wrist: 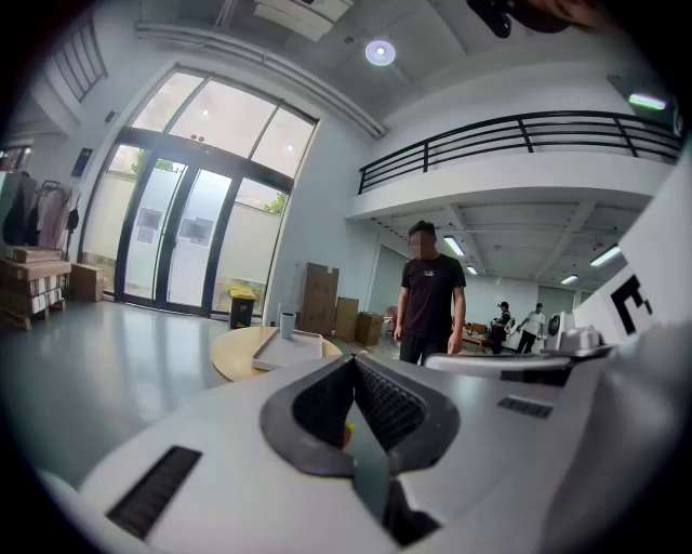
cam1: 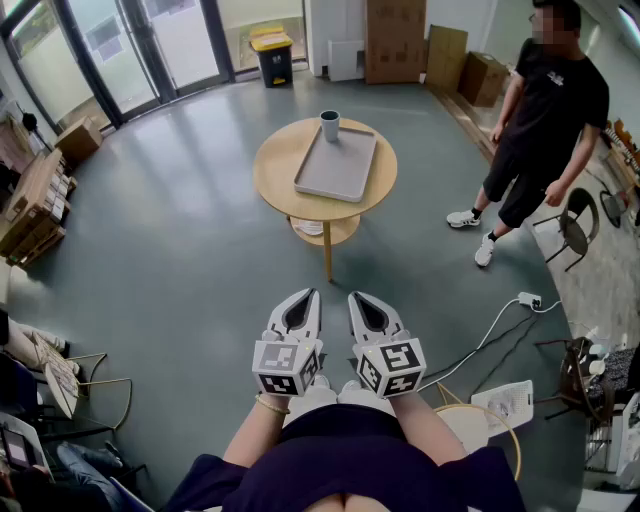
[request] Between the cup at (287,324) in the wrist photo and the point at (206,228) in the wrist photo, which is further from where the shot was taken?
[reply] The point at (206,228) in the wrist photo
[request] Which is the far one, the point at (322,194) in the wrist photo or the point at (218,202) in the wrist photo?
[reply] The point at (322,194) in the wrist photo
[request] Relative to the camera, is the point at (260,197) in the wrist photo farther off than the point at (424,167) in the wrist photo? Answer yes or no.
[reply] Yes
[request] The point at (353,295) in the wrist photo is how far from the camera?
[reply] Roughly 3.67 m
